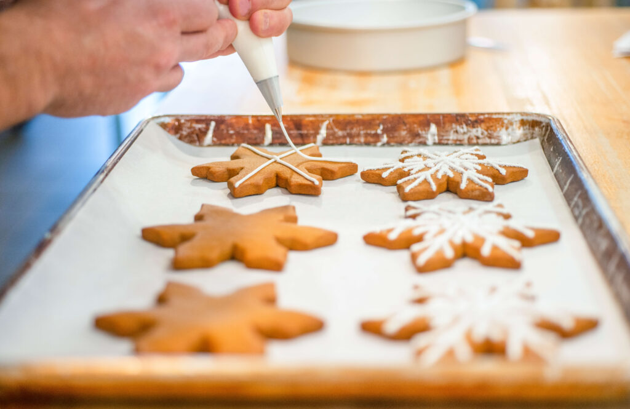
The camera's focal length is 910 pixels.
Along the viewing direction, how far away is the gingerbread cookie at (480, 323)? 425 millimeters
Is the camera closer to point (488, 252) than to the metal piping tip at (272, 95)? Yes
Please report how much more distance separates the camera from point (371, 194) than from point (309, 263). 74 millimeters
i need the depth for point (502, 305) 440 millimeters
how far apart the gingerbread cookie at (480, 323) and the metal piping tip at (272, 95) 233 millimeters
